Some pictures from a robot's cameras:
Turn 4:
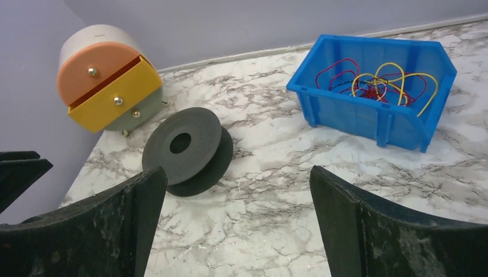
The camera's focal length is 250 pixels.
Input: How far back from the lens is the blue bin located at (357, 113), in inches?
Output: I'd say 16 inches.
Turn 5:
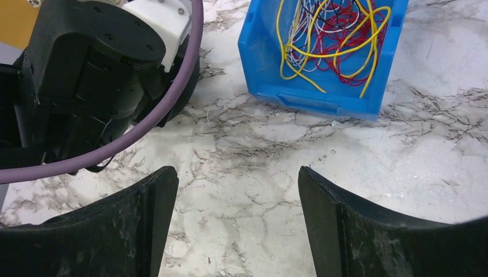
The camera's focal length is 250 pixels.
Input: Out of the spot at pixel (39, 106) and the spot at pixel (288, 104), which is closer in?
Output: the spot at pixel (39, 106)
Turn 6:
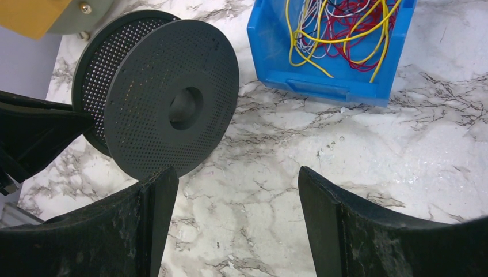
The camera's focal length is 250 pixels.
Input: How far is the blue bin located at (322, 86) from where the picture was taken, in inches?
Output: That's 11 inches.
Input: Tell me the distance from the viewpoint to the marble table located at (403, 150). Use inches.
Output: 11 inches or so.
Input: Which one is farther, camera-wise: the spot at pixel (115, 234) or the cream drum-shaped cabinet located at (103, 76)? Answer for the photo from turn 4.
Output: The more distant is the cream drum-shaped cabinet located at (103, 76).
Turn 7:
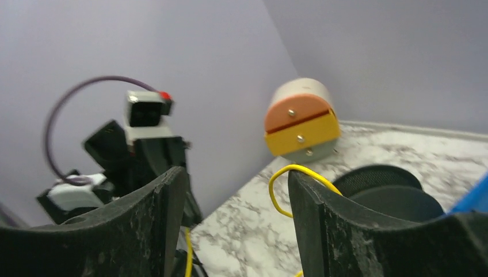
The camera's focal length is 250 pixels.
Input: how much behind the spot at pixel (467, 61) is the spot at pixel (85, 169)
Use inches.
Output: Just about 7 inches.
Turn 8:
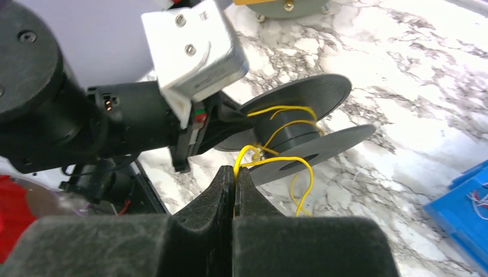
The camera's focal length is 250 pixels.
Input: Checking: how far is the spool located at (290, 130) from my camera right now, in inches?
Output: It's about 12 inches away.
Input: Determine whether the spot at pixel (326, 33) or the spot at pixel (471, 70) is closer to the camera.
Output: It looks like the spot at pixel (471, 70) is nearer.
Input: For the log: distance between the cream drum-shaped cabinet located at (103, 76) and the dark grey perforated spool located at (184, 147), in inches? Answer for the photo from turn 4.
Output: My estimate is 10 inches.
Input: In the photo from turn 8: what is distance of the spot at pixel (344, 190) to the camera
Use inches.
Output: Around 16 inches.
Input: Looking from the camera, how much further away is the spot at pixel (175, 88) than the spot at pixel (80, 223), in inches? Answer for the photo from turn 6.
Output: It's 8 inches deeper.
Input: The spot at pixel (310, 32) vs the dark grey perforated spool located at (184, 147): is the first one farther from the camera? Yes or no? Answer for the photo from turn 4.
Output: Yes.
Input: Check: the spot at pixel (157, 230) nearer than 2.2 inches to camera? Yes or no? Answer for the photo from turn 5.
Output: No.
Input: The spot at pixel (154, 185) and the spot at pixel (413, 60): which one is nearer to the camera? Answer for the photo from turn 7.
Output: That would be the spot at pixel (154, 185).
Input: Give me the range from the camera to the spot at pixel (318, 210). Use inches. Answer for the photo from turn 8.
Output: That's 16 inches.
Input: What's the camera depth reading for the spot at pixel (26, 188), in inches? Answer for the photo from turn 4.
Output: It's roughly 11 inches from the lens.
